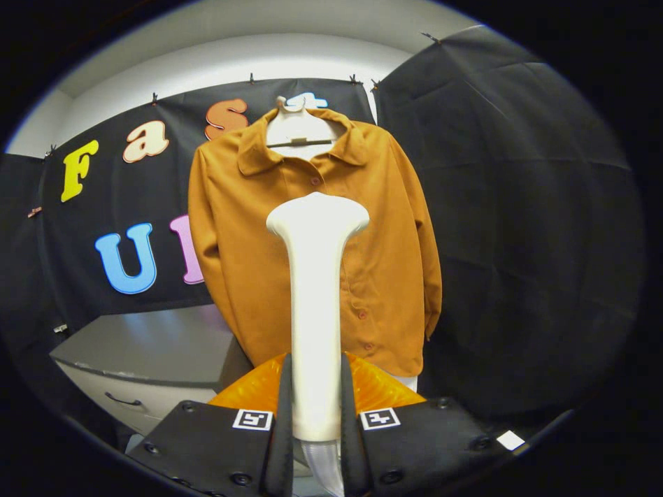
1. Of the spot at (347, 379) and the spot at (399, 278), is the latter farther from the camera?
Yes.
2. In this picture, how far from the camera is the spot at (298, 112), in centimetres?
Approx. 37.6 cm.
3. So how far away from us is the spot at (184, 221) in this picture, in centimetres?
Approx. 77.8 cm.
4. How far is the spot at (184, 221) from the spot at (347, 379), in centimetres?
Approx. 92.8 cm.
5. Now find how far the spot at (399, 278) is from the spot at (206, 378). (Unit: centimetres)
Approx. 38.0 cm.
